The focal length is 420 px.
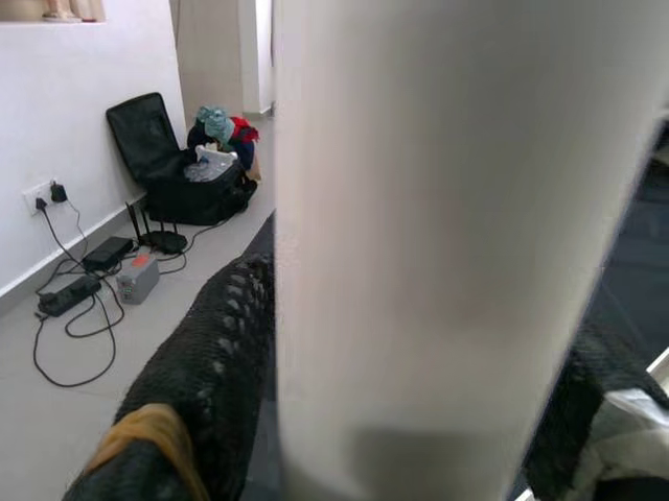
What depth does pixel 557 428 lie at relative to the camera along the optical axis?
64 millimetres

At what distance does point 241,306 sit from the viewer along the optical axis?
0.07m

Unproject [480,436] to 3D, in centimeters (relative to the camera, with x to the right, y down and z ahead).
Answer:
(2.1, 2.8, 6.0)

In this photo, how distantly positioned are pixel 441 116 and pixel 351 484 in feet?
0.18

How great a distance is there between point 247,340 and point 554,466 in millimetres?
52

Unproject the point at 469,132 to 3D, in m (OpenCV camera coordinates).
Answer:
(0.016, -0.013, 0.049)

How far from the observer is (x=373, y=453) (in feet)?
0.20

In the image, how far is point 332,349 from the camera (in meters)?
0.06

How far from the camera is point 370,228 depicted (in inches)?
2.09

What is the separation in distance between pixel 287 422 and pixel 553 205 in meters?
0.05

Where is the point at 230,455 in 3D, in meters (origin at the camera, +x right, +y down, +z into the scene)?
(-0.015, 0.031, 0.061)

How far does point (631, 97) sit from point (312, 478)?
67 mm

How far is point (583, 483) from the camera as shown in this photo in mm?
61

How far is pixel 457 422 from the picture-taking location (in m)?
0.06

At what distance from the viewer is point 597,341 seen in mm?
65

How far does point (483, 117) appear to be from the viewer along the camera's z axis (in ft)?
0.16

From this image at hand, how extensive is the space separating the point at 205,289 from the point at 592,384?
63 mm

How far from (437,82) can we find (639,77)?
2.3cm
